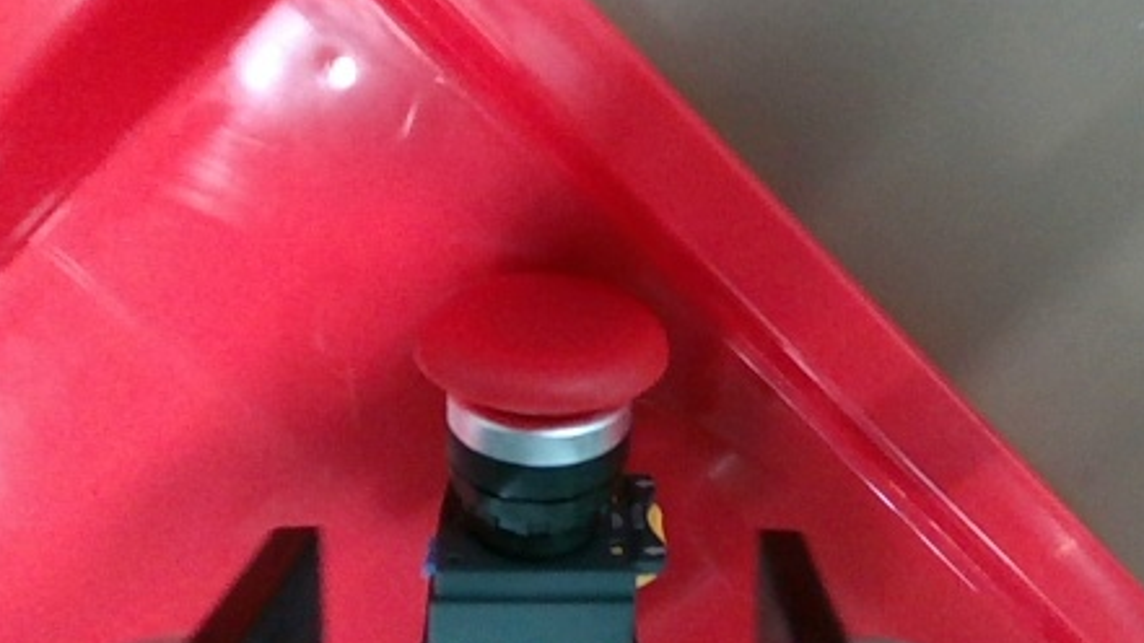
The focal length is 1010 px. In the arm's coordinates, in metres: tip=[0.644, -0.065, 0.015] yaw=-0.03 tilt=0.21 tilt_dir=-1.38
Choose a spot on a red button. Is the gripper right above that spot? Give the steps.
Red button: at (535, 522)
Where the gripper would land: (538, 572)
Error right in the picture ≈ 0.000 m
Error up in the picture ≈ 0.017 m
Picture right, in the arm's axes = (cos(yaw), sin(yaw)) = (cos(-0.03), sin(-0.03)) = (1.000, -0.030)
Picture up, in the arm's axes = (-sin(yaw), cos(yaw)) = (0.030, 1.000)
Move = error right × picture right + error up × picture up = 0.000 × (1.000, -0.030) + 0.017 × (0.030, 1.000) = (0.001, 0.017) m
Goal = tip + move = (0.644, -0.065) + (0.001, 0.017) = (0.645, -0.048) m
Length of the move = √(0.001² + 0.017²) = 0.017 m
Lined up (within 0.02 m)? 0.017 < 0.02, so yes
